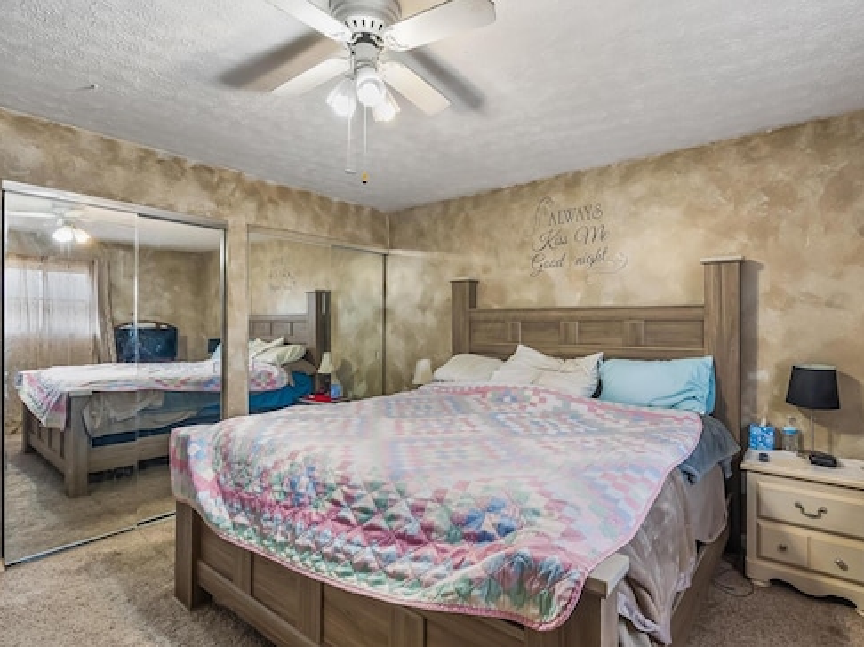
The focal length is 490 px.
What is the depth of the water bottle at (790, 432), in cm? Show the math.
Endpoints: (791, 415), (791, 452)
Real size ≈ 19.2 cm
Size in pixels = 452 − 415 = 37 px
Distance from the camera = focal length × real size ÷ size in pixels = 490 × 19.2 ÷ 37 = 254.3 cm
